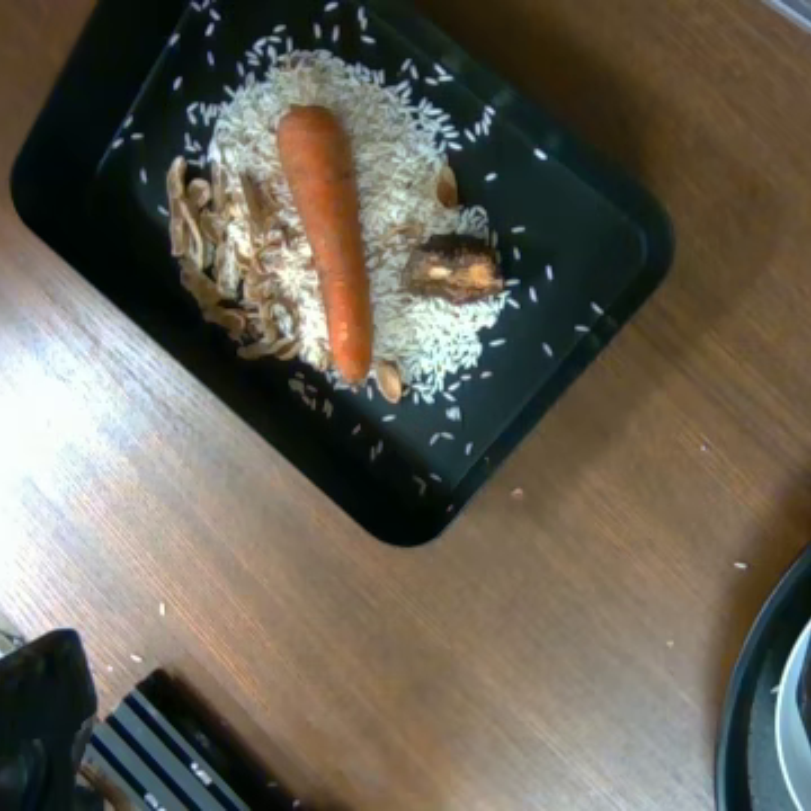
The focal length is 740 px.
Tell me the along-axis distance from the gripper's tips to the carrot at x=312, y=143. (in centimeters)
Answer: ~26.6 cm
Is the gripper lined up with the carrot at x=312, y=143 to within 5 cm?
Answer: no
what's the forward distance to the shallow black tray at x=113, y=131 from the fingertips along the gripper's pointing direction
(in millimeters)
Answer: ~325 mm
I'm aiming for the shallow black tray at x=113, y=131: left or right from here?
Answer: left
